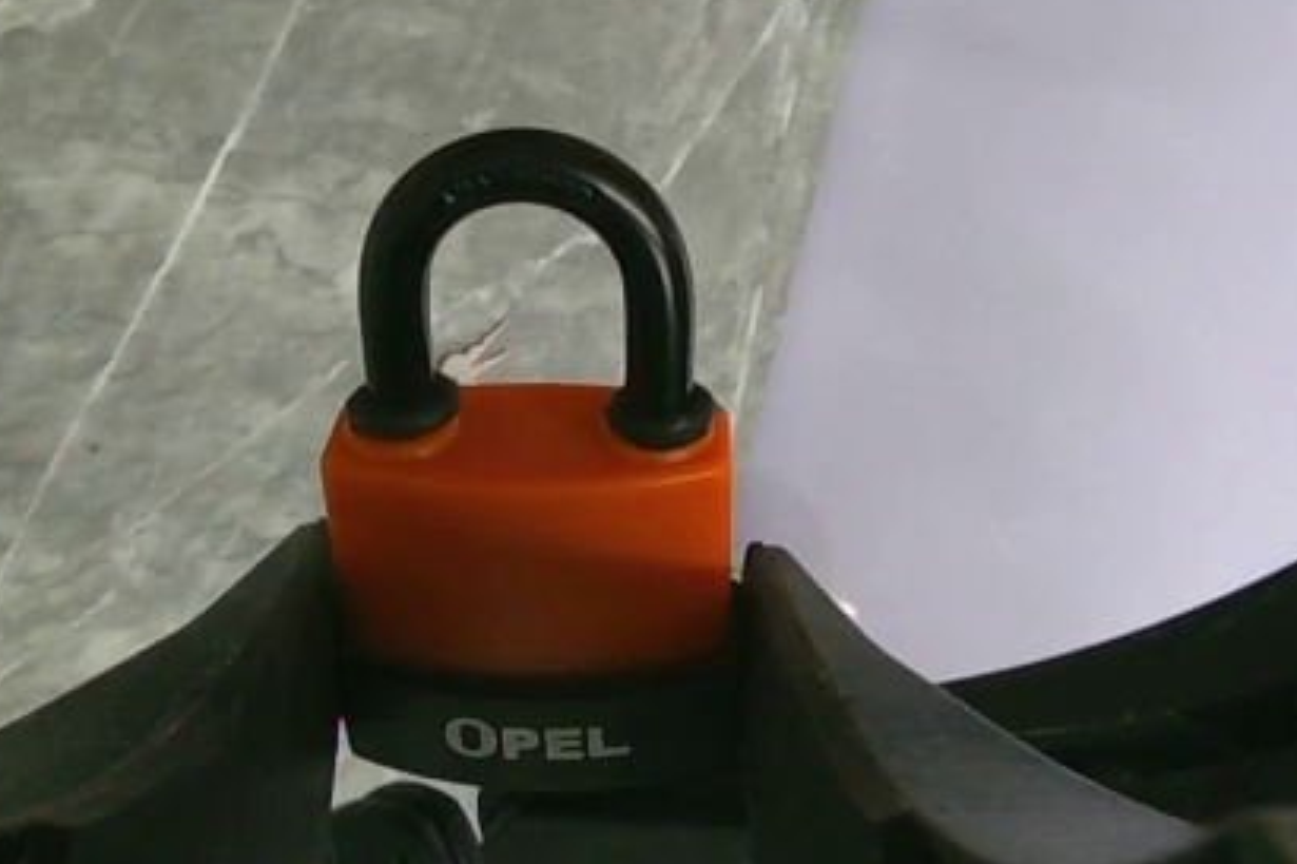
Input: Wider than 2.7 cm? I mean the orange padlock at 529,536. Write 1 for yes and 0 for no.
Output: 1
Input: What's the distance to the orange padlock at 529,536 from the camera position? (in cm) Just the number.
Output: 12.1
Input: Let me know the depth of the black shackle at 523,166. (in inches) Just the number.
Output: 4.3
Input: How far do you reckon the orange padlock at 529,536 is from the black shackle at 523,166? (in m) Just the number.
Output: 0.036
